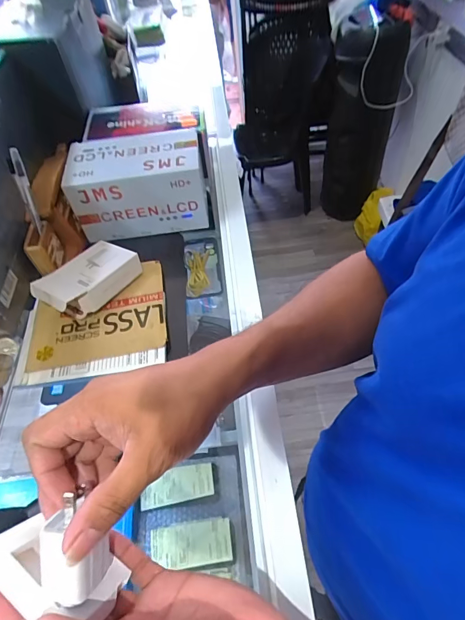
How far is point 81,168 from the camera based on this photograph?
1.570 feet

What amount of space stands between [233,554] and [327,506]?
0.490 metres

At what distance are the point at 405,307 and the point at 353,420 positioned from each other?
0.349 ft

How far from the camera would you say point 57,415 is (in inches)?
9.27

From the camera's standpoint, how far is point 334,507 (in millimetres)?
316

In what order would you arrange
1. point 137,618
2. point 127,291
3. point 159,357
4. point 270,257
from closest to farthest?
point 137,618, point 159,357, point 127,291, point 270,257

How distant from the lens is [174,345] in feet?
2.150

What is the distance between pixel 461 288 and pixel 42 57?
21.57 inches

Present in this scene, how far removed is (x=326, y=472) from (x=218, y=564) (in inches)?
19.24

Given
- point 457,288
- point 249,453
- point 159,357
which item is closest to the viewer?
point 457,288

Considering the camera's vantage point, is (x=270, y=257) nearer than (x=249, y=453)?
No

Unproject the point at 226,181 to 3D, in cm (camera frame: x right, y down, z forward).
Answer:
(-0.9, -19.7, 58.3)

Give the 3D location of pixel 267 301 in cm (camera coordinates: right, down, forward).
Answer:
(16.2, -3.7, 174.2)

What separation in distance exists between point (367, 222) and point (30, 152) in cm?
159.1

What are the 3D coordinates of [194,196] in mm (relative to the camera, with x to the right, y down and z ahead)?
(-50, -149, 499)

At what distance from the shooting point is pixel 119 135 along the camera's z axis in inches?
20.47

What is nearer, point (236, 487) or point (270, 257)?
point (236, 487)

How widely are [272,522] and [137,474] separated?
15.7 cm

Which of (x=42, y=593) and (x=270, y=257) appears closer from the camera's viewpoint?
(x=42, y=593)

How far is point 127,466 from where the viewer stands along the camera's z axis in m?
0.224

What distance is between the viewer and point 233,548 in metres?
0.725

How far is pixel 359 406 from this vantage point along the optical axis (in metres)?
0.300

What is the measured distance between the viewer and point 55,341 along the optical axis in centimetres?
43.2
